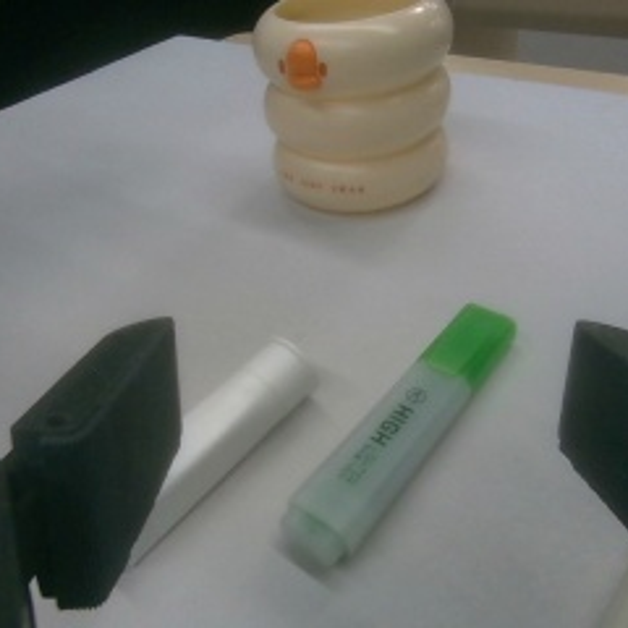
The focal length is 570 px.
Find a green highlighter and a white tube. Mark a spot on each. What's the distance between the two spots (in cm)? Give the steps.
Green highlighter: at (399, 427), depth ≈ 19.1 cm
White tube: at (228, 427), depth ≈ 19.2 cm
Gap across the image ≈ 5.7 cm
Depth gap = 19.2 - 19.1 = 0.1 cm
Total distance = √(gap across the image² + depth gap²) = √(5.7² + 0.1²) = 5.7 cm
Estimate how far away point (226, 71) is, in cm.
52.9
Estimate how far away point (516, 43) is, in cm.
167.3
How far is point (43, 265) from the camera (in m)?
0.316
